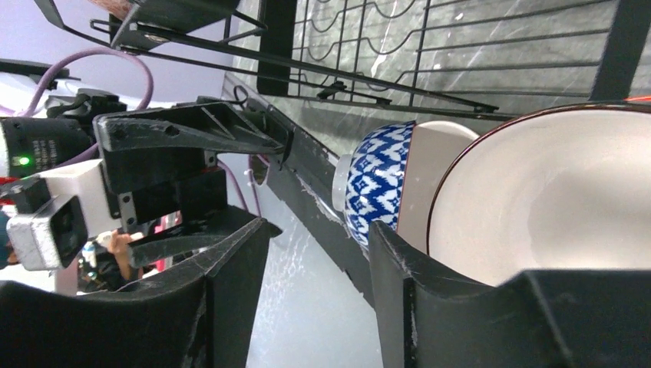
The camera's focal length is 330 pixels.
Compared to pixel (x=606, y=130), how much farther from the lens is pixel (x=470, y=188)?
~3.1 cm.
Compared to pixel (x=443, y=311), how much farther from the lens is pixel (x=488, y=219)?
~7.7 cm.
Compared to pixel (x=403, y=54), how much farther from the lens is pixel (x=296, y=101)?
~18.4 cm.
